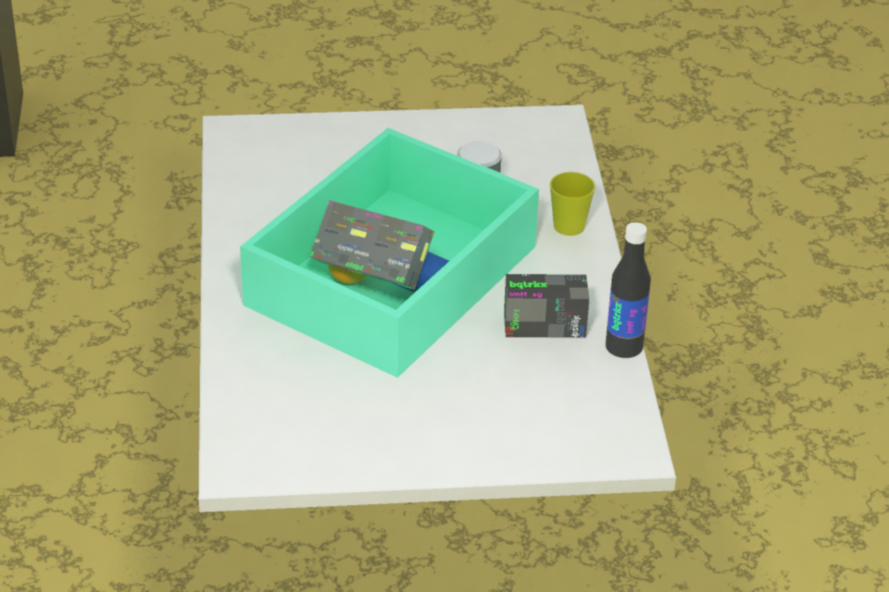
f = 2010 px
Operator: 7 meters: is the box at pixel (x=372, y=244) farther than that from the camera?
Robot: No.
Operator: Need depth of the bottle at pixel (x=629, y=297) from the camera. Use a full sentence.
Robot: The distance between the camera and the bottle at pixel (x=629, y=297) comes out to 3.04 meters.
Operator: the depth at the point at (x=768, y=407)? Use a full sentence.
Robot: In camera coordinates, the point at (x=768, y=407) has a depth of 4.09 meters.
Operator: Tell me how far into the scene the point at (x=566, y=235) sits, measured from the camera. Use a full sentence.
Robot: The camera depth at the point at (x=566, y=235) is 3.36 meters.
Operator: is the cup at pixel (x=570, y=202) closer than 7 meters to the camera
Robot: Yes.
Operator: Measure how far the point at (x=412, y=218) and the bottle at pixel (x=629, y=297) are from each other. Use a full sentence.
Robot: The point at (x=412, y=218) and the bottle at pixel (x=629, y=297) are 0.49 meters apart.
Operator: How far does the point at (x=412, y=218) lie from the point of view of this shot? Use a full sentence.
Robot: The point at (x=412, y=218) appears at a camera distance of 3.38 meters.
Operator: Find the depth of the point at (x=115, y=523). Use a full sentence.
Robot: As far as I can tell, the point at (x=115, y=523) is 3.80 meters from the camera.
